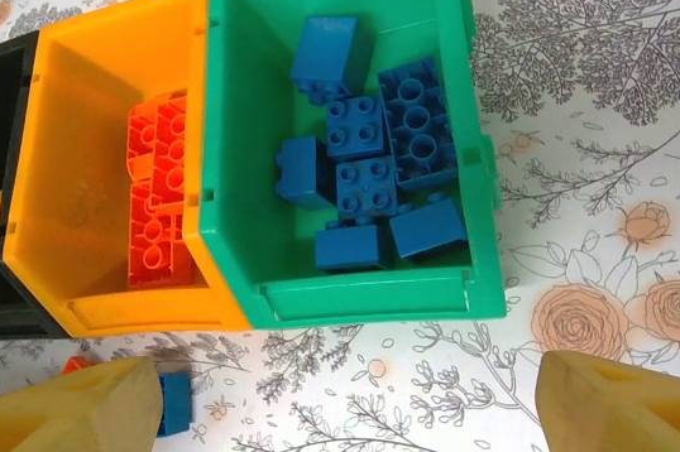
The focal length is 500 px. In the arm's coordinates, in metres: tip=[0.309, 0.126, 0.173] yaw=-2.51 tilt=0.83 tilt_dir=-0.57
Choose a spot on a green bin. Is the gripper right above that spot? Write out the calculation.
Green bin: pixel (370, 296)
Spot straight below the gripper: (471, 359)
Gap right in the picture: about -0.035 m
Gap up in the picture: about 0.028 m
Picture right, in the arm's axes = (cos(yaw), sin(yaw)) = (cos(-2.51), sin(-2.51)) = (-0.807, -0.590)
Picture up, in the arm's axes = (-sin(yaw), cos(yaw)) = (0.590, -0.807)
Move = gap right * picture right + gap up * picture up = -0.035 * (-0.807, -0.590) + 0.028 * (0.590, -0.807) = (0.045, -0.002) m
Goal = tip + move = (0.309, 0.126) + (0.045, -0.002) = (0.354, 0.124) m
Length of the move = sqrt(0.045^2 + (-0.002)^2) = 0.045 m
Lined up (within 0.02 m)? 0.045 >= 0.02, so no
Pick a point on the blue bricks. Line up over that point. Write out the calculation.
Blue bricks: pixel (370, 139)
Spot straight below the gripper: (471, 359)
Gap right in the picture: about -0.036 m
Gap up in the picture: about 0.108 m
Picture right, in the arm's axes = (cos(yaw), sin(yaw)) = (cos(-2.51), sin(-2.51)) = (-0.807, -0.590)
Picture up, in the arm's axes = (-sin(yaw), cos(yaw)) = (0.590, -0.807)
Move = gap right * picture right + gap up * picture up = -0.036 * (-0.807, -0.590) + 0.108 * (0.590, -0.807) = (0.093, -0.066) m
Goal = tip + move = (0.309, 0.126) + (0.093, -0.066) = (0.402, 0.060) m
Length of the move = sqrt(0.093^2 + (-0.066)^2) = 0.114 m
Lined up before moving (within 0.02 m)? 0.114 >= 0.02, so no
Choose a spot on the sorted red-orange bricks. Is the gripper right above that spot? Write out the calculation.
Sorted red-orange bricks: pixel (156, 191)
Spot straight below the gripper: (471, 359)
Gap right in the picture: about -0.153 m
Gap up in the picture: about 0.091 m
Picture right, in the arm's axes = (cos(yaw), sin(yaw)) = (cos(-2.51), sin(-2.51)) = (-0.807, -0.590)
Picture up, in the arm's axes = (-sin(yaw), cos(yaw)) = (0.590, -0.807)
Move = gap right * picture right + gap up * picture up = -0.153 * (-0.807, -0.590) + 0.091 * (0.590, -0.807) = (0.177, 0.017) m
Goal = tip + move = (0.309, 0.126) + (0.177, 0.017) = (0.486, 0.143) m
Length of the move = sqrt(0.177^2 + 0.017^2) = 0.178 m
Lined up (within 0.02 m)? 0.178 >= 0.02, so no
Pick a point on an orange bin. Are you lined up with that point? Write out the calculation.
Orange bin: pixel (125, 19)
Spot straight below the gripper: (471, 359)
Gap right in the picture: about -0.158 m
Gap up in the picture: about 0.182 m
Picture right, in the arm's axes = (cos(yaw), sin(yaw)) = (cos(-2.51), sin(-2.51)) = (-0.807, -0.590)
Picture up, in the arm's axes = (-sin(yaw), cos(yaw)) = (0.590, -0.807)
Move = gap right * picture right + gap up * picture up = -0.158 * (-0.807, -0.590) + 0.182 * (0.590, -0.807) = (0.235, -0.054) m
Goal = tip + move = (0.309, 0.126) + (0.235, -0.054) = (0.544, 0.072) m
Length of the move = sqrt(0.235^2 + (-0.054)^2) = 0.241 m
Lined up (within 0.02 m)? 0.241 >= 0.02, so no
